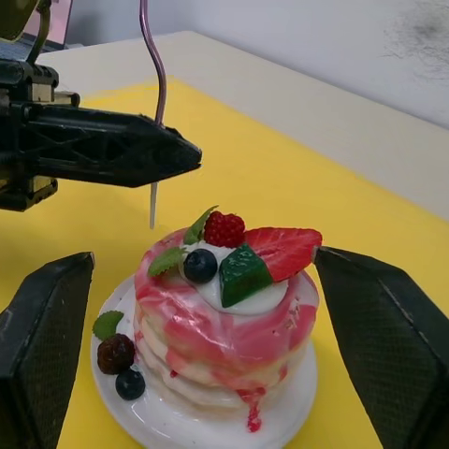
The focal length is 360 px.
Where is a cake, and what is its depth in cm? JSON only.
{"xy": [226, 303], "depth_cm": 14.5}
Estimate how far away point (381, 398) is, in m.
0.071
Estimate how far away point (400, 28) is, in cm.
51.4
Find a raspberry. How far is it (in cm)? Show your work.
Pixel: (224, 229)
Endpoints: (205, 227), (243, 231)
Size in pixels = √((243 - 205)² + (231 - 227)²) = 38 px
Actual size ≈ 1.7 cm
Depth = focal length · actual size / size in pixels = 360 · 1.7 / 38 = 16.1 cm
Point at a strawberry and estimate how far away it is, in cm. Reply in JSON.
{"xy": [284, 248], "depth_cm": 15.4}
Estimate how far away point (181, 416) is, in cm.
16.9
